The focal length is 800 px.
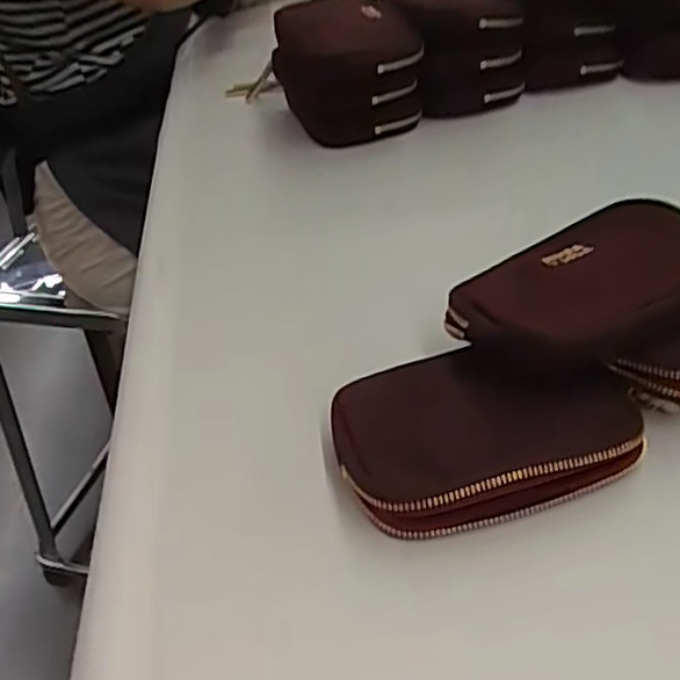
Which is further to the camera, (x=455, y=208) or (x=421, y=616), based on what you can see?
(x=455, y=208)

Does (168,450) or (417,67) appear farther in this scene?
(417,67)

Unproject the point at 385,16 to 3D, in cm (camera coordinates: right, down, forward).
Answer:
(3.3, -23.4, 58.7)

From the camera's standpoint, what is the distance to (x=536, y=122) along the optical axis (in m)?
0.592

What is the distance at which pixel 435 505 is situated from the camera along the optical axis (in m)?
0.291

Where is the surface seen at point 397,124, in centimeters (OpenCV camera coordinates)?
(4.2, -15.9, 59.5)

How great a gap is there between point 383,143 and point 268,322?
207 mm

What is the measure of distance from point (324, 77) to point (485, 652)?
385 mm

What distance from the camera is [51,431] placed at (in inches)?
77.80

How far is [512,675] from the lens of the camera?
0.990 ft

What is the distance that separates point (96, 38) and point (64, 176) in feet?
0.584

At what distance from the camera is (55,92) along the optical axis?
843 mm

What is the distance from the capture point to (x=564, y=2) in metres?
0.585

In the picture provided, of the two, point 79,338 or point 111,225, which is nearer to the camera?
point 111,225

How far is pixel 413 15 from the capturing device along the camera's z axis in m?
0.566

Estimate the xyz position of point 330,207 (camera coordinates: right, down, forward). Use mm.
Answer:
(-7, -93, 560)

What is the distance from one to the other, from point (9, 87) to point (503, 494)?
0.781 m

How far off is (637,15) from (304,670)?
53.4 cm

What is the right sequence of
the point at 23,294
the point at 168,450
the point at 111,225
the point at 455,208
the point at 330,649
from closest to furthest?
the point at 330,649
the point at 168,450
the point at 455,208
the point at 111,225
the point at 23,294

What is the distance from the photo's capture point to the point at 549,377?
0.320 m

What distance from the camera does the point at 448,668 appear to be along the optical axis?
305 millimetres

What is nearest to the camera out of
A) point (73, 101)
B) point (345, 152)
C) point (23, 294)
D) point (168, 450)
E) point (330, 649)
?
point (330, 649)

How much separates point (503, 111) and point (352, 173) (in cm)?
13.0
